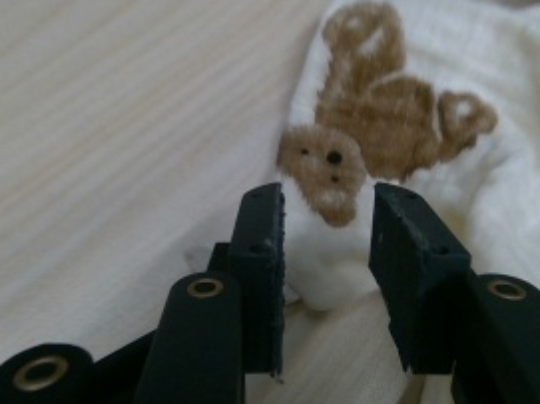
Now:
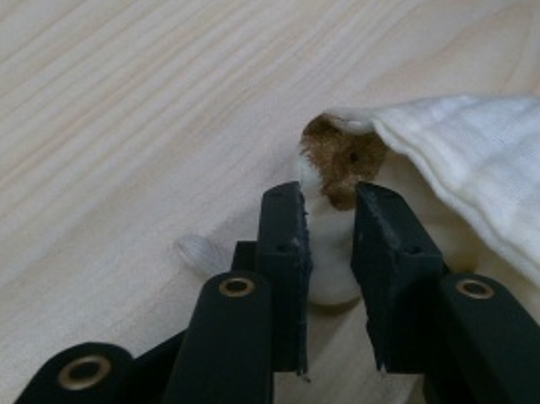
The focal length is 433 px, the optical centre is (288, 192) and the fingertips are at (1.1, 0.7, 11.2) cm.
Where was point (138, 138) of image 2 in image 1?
[151, 155]
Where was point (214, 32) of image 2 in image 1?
[223, 61]
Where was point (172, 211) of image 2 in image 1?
[182, 225]
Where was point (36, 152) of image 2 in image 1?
[54, 166]
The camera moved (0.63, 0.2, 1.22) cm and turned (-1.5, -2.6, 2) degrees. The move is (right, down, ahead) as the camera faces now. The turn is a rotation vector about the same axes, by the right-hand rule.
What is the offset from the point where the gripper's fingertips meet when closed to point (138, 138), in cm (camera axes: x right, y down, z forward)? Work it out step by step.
In image 1: (151, 155)
Lens distortion: small
Corrected for the turn = (151, 155) rotated by (1.5, 2.6, -2) degrees = (171, 149)
Parallax in x = 171 - 138 = 33 px
Pixels from centre = 171 - 288 = -117 px
Depth = (focal length * move right - pixels from centre * move ahead) / parallax = (433 * 0.63 - (-117) * 1.22) / 33 = (272.79 - (-142.74)) / 33 = 415.53 / 33 = 12.6 cm
Right of the camera = (x - centre x) * depth / focal length = (138 - 288) * 12.6 / 433 = -4.4 cm
Down from the camera = (y - centre y) * depth / focal length = (138 - 192) * 12.6 / 433 = -1.6 cm
From the fingertips = (right, down, depth) - fingertips = (-4.4, -1.6, 12.6) - (1.1, 0.7, 11.2) = (-5.5, -2.3, 1.4) cm
Is that point where the fingertips would close? no
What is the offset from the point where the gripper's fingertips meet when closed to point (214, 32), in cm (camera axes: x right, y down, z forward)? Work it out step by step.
In image 1: (223, 61)
Lens distortion: small
Corrected for the turn = (223, 61) rotated by (1.5, 2.6, -2) degrees = (238, 51)
Parallax in x = 238 - 214 = 24 px
Pixels from centre = 238 - 288 = -50 px
Depth = (focal length * move right - pixels from centre * move ahead) / parallax = (433 * 0.63 - (-50) * 1.22) / 24 = (272.79 - (-61)) / 24 = 333.79 / 24 = 13.9 cm
Right of the camera = (x - centre x) * depth / focal length = (214 - 288) * 13.9 / 433 = -2.4 cm
Down from the camera = (y - centre y) * depth / focal length = (32 - 192) * 13.9 / 433 = -5.1 cm
From the fingertips = (right, down, depth) - fingertips = (-2.4, -5.1, 13.9) - (1.1, 0.7, 11.2) = (-3.5, -5.8, 2.7) cm
Is that point where the fingertips would close? no
